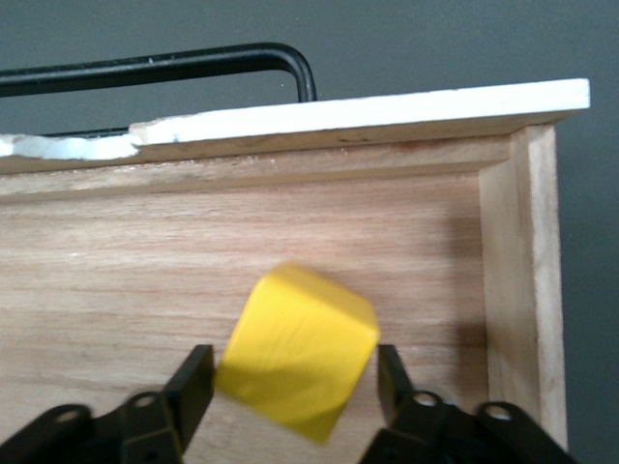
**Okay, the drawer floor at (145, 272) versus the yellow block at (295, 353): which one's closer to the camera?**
Looks like the yellow block.

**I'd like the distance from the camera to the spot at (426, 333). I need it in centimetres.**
Roughly 21.5 cm.

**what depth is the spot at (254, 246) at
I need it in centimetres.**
Close to 21.8 cm.

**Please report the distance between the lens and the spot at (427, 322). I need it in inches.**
Maybe 8.4 in.

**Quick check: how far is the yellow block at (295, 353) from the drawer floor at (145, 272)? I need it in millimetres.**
Roughly 123 mm in a straight line.

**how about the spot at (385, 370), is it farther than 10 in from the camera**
no

